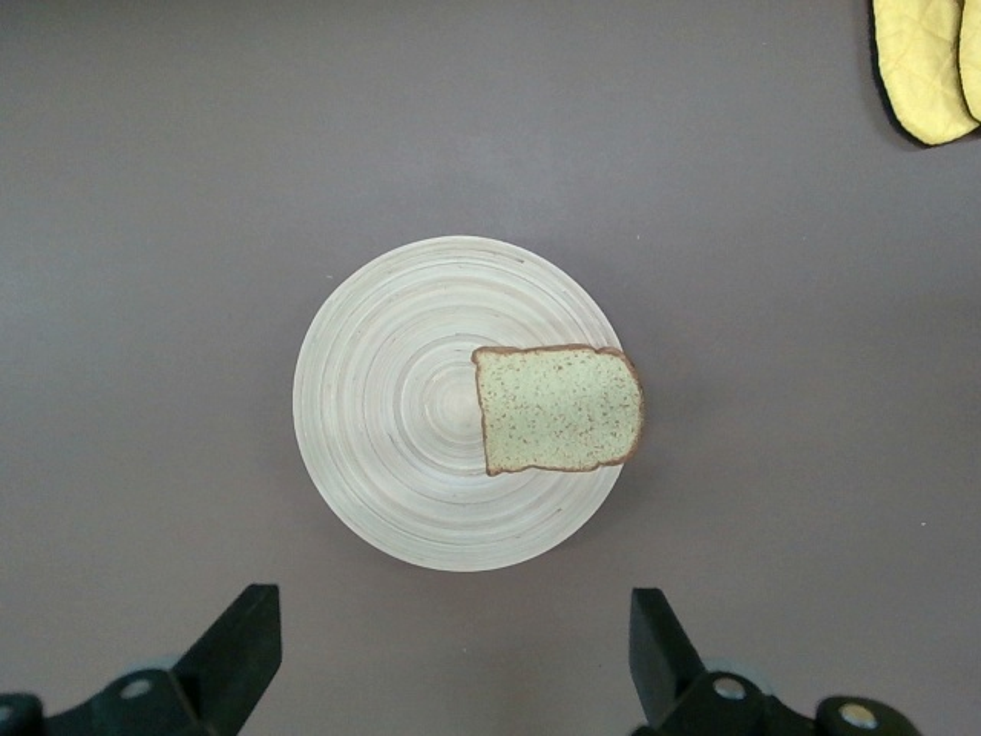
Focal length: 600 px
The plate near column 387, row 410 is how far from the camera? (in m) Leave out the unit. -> 0.55
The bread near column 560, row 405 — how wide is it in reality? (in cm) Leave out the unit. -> 14
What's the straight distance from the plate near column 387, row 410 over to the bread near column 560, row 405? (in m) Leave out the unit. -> 0.16
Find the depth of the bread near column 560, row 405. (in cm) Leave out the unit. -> 51
